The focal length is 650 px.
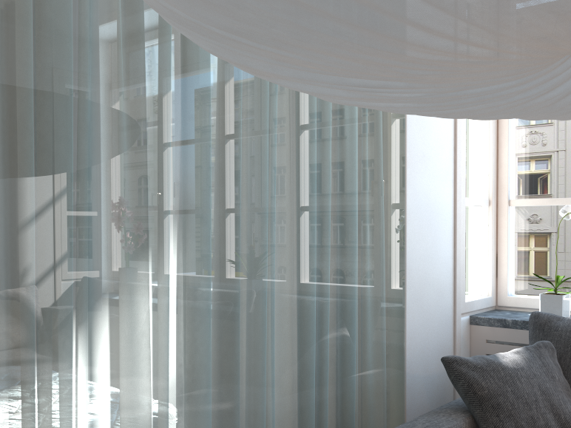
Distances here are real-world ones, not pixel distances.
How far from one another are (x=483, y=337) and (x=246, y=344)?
5.26 ft

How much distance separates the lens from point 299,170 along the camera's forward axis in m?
2.17

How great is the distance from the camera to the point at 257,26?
0.82 m

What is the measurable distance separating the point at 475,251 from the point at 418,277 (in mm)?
33846

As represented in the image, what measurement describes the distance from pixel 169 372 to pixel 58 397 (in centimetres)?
33

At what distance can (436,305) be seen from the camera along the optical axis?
9.56 ft

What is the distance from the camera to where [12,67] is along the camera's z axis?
1.43 meters

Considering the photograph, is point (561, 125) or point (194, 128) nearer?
point (194, 128)

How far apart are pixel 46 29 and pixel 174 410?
101 cm

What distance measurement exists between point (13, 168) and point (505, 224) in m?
2.63

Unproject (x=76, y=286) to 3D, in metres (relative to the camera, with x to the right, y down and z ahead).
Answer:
(-0.49, 0.17, 1.53)

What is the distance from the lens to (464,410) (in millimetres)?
2400

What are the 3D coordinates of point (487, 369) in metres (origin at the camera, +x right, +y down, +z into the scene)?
(0.75, 0.58, 2.40)

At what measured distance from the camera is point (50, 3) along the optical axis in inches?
59.1

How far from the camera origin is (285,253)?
2.12 meters

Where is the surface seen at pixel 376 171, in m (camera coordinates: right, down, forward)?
(0.35, -0.16, 2.54)

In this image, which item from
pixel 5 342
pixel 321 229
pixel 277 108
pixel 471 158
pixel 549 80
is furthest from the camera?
pixel 471 158

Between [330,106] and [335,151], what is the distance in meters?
0.16

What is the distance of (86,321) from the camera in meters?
1.55

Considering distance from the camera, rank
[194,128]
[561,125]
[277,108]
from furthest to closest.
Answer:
[561,125] → [277,108] → [194,128]

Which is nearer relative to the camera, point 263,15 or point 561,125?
point 263,15

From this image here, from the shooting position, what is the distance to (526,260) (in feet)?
197

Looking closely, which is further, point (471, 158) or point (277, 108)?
point (471, 158)
